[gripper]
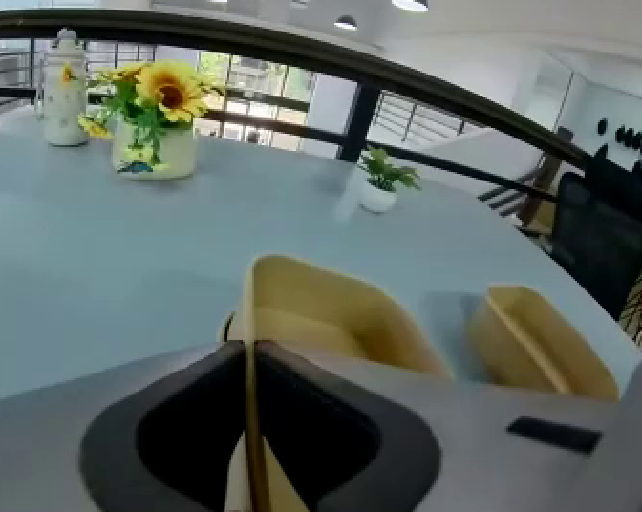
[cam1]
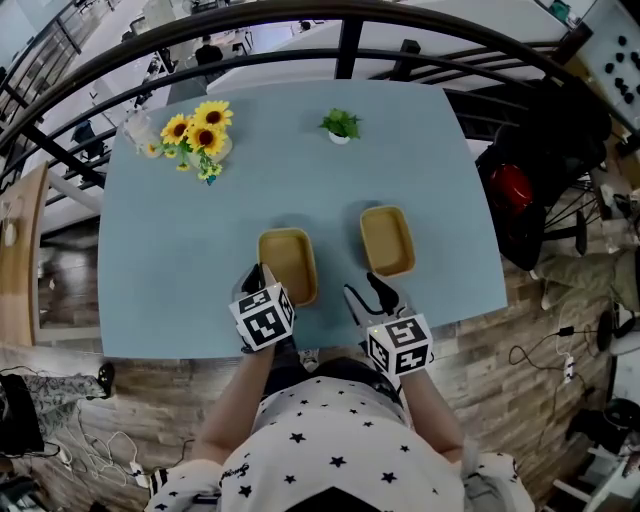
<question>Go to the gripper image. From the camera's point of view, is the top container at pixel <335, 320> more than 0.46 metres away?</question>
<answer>No</answer>
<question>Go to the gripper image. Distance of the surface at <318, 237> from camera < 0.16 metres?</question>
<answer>No</answer>
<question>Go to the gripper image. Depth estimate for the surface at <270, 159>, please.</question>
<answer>0.55 metres</answer>
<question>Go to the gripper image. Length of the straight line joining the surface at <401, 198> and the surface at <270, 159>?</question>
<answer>0.28 metres</answer>
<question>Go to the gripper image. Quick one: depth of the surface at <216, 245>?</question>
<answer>0.29 metres</answer>
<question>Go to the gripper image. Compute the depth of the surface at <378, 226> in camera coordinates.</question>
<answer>0.45 metres</answer>
